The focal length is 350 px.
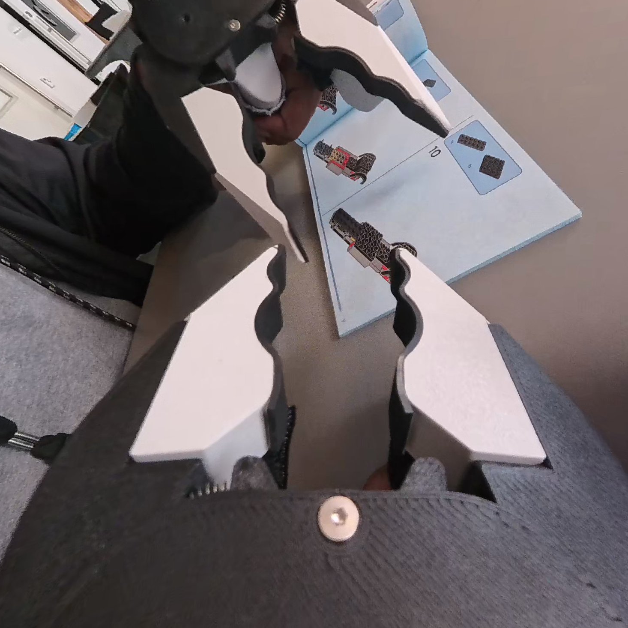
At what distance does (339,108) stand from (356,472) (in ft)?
0.873

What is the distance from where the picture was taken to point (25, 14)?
379.3 cm

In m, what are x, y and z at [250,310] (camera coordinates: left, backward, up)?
(0.017, -0.099, 0.002)

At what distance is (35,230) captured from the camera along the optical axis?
328 millimetres

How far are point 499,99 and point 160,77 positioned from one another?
0.611ft

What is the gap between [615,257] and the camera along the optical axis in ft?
0.399

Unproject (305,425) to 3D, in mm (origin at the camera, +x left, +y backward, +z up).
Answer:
(3, -185, -56)

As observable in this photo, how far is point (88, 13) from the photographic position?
14.477ft

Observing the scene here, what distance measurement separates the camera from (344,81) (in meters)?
0.194

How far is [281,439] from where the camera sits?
83mm

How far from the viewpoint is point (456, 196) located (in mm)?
176

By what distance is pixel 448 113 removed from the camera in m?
0.204

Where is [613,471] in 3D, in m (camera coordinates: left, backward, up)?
(-0.054, -0.060, -0.028)

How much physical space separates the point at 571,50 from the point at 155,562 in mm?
265

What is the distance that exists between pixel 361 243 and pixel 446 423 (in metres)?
0.154

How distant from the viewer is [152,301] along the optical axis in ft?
1.201

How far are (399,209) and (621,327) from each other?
0.403 feet

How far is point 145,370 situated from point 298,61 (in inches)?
7.58
